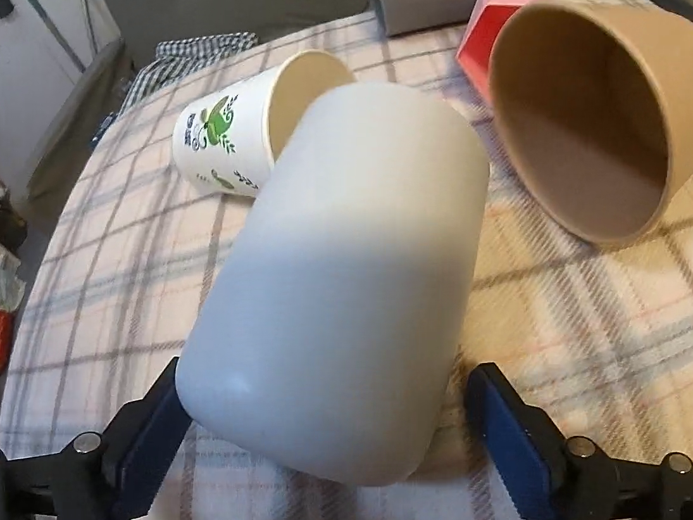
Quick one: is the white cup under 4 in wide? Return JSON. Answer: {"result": true}
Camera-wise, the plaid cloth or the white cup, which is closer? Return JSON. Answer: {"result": "white cup"}
